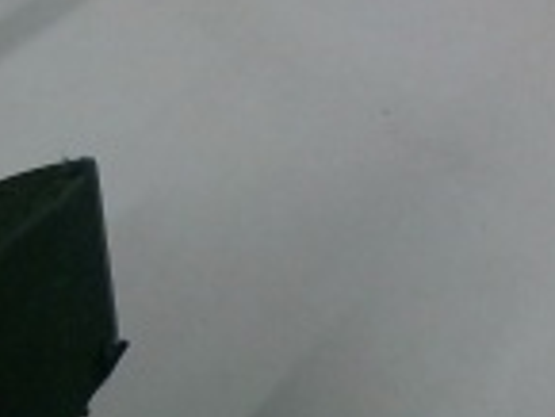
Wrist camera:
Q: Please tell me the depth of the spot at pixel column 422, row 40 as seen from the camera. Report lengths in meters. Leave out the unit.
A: 0.170
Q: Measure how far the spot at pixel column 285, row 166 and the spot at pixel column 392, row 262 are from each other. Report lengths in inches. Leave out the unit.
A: 1.1
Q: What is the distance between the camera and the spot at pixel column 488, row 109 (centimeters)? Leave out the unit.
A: 15.9
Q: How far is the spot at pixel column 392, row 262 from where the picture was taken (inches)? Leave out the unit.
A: 5.6
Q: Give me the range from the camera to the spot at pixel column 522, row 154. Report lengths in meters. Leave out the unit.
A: 0.153
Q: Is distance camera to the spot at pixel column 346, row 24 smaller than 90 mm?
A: No
